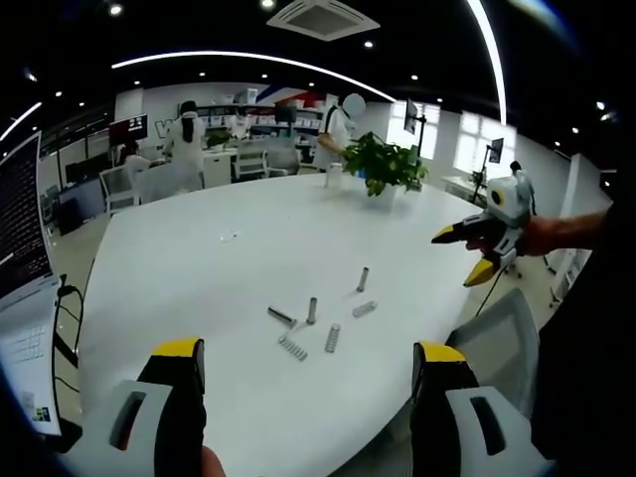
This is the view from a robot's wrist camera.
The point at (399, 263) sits 21 inches from the camera.
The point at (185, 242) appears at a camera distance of 21 inches.
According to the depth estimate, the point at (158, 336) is 11 inches from the camera.
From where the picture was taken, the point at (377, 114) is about 203 inches away.
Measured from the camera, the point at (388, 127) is 203 inches away.
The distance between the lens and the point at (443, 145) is 165 inches.
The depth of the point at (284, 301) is 16 inches.
